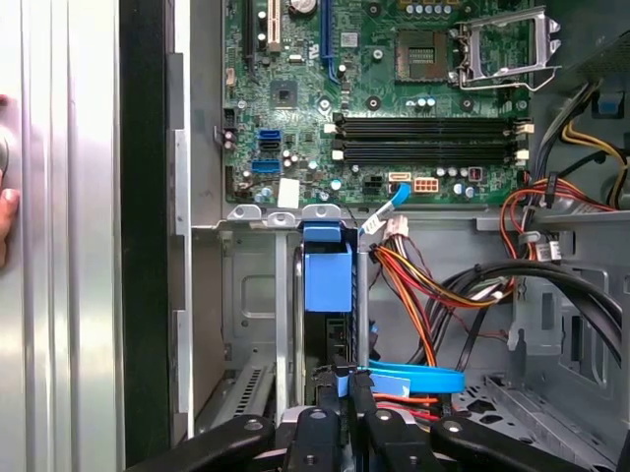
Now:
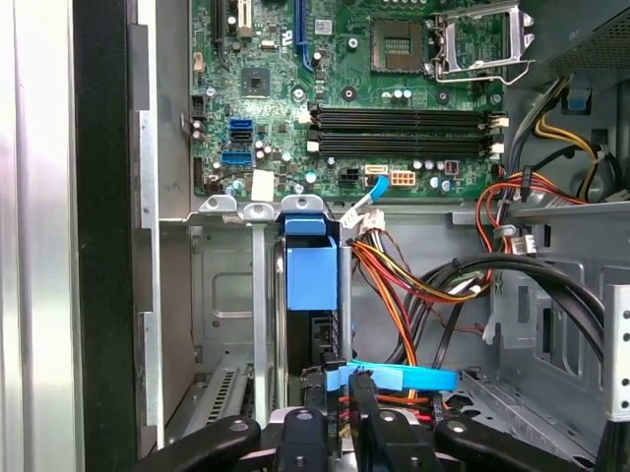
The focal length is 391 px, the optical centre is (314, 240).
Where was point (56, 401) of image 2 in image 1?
[100, 390]
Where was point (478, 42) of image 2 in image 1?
[504, 49]
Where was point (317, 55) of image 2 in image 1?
[342, 67]
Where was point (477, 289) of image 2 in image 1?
[499, 295]
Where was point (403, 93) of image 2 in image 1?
[426, 102]
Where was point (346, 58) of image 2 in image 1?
[371, 69]
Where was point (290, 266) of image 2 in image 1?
[308, 271]
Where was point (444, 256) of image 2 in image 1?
[468, 261]
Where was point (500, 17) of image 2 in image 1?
[526, 23]
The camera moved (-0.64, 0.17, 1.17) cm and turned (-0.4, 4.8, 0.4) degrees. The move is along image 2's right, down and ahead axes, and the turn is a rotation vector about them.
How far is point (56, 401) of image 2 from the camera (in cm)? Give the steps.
In image 1: (100, 390)
Lens distortion: small
Without the rotation = (100, 390) rotated by (0.4, -4.8, -0.4) degrees = (57, 396)
Shift in y = 396 − 401 = -5 px, too small to triangulate
Depth by eye ≈ 31.3 cm
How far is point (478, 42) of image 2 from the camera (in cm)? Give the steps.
In image 1: (504, 49)
Lens distortion: small
Without the rotation = (504, 49) rotated by (0.4, -4.8, -0.4) degrees = (464, 51)
Shift in x = 464 − 478 = -14 px
Pixels from centre = 464 − 314 = 150 px
Depth = (focal length × move right − pixels from centre × move ahead) ÷ shift = (391 × (-0.64) − 150 × 1.17) ÷ (-14) = (-250.24 − 175.5) ÷ (-14) = -425.74 ÷ (-14) = 30.4 cm
